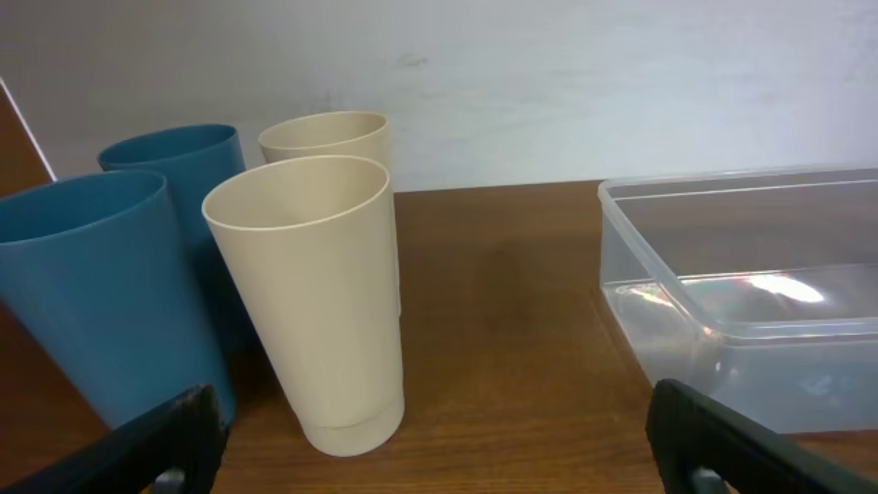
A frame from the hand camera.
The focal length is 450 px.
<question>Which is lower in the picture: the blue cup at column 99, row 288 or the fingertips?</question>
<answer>the fingertips</answer>
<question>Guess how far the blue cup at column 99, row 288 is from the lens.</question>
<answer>~210 millimetres</answer>
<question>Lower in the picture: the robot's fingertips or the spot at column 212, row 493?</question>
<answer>the spot at column 212, row 493</answer>
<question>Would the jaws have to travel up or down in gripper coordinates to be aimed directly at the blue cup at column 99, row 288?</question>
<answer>down</answer>
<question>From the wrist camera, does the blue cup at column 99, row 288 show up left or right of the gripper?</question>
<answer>left</answer>
